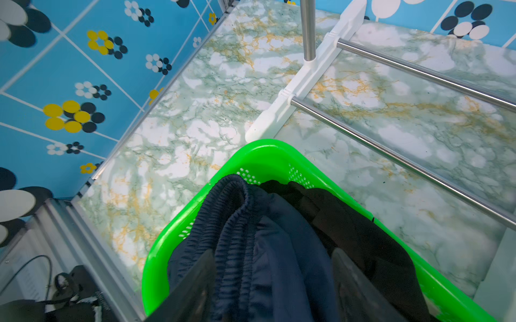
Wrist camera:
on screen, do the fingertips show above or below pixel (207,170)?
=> Below
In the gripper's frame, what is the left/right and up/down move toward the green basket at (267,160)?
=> 2 millimetres to the left and 42 millimetres down
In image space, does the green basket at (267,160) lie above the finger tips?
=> Yes
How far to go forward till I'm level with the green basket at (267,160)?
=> Around 190 millimetres
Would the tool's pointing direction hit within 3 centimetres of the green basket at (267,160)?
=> No
